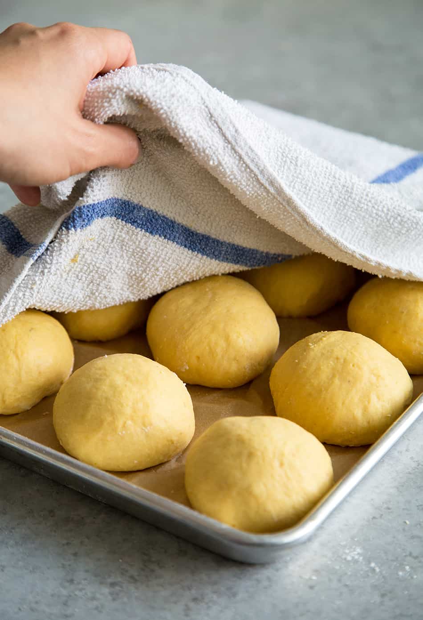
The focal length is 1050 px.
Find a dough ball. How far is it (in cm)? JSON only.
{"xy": [257, 472], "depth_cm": 58.9}
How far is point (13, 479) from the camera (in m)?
0.651
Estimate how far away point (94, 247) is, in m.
0.722
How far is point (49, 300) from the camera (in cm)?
71.8
